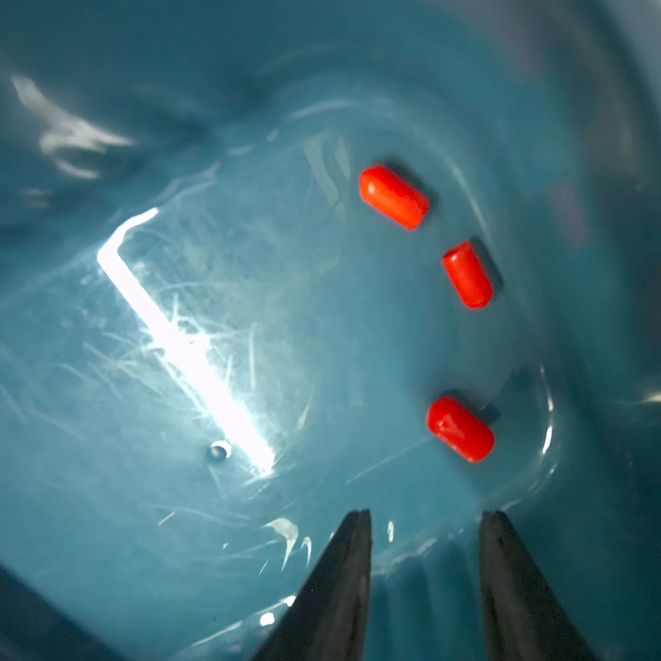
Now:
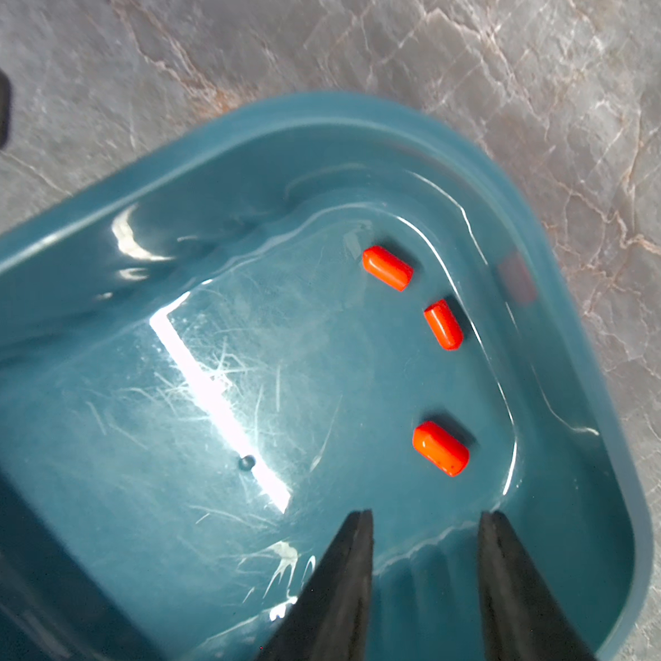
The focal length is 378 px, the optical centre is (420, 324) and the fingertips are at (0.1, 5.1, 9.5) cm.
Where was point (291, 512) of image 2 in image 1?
[277, 506]
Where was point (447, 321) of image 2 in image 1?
[473, 271]
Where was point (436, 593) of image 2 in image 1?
[453, 589]
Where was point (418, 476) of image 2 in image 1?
[432, 463]
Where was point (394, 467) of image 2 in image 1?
[402, 453]
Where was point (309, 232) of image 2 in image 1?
[283, 145]
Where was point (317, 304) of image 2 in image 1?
[299, 249]
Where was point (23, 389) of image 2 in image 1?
out of view
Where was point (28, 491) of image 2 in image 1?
out of view
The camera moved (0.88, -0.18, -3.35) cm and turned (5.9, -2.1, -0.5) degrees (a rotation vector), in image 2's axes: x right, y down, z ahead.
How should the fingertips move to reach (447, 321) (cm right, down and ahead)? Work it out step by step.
In image 1: (473, 271)
Lens distortion: small
Without the rotation = (473, 271) rotated by (-5.9, 2.1, 0.5) degrees = (487, 311)
Disparity in x = 487 - 447 = 40 px
Pixels from centre = 487 - 420 = 67 px
Depth = (focal length * move right - pixels from centre * move ahead) / disparity = (378 * 0.88 - 67 * (-3.35)) / 40 = (332.64 - (-224.45)) / 40 = 557.09 / 40 = 13.9 cm
Right of the camera = (x - centre x) * depth / focal length = (447 - 420) * 13.9 / 378 = 1.0 cm
Down from the camera = (y - centre y) * depth / focal length = (321 - 324) * 13.9 / 378 = -0.1 cm
From the fingertips = (right, down, depth) - fingertips = (1.0, -0.1, 13.9) - (0.1, 5.1, 9.5) = (0.9, -5.2, 4.4) cm
Between the fingers? no
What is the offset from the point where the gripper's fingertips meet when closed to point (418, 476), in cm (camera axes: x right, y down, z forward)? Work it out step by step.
In image 1: (432, 463)
Lens distortion: small
Without the rotation = (432, 463) rotated by (-5.9, 2.1, 0.5) degrees = (445, 510)
Disparity in y = 510 - 476 = 34 px
Pixels from centre = 510 - 324 = 186 px
Depth = (focal length * move down - pixels from centre * move ahead) / disparity = (378 * (-0.18) - 186 * (-3.35)) / 34 = (-68.04 - (-623.1)) / 34 = 555.06 / 34 = 16.3 cm
Right of the camera ≈ -0.1 cm
Down from the camera ≈ 6.1 cm
From the fingertips = (right, down, depth) - fingertips = (-0.1, 6.1, 16.3) - (0.1, 5.1, 9.5) = (-0.2, 1.0, 6.8) cm
Between the fingers? no
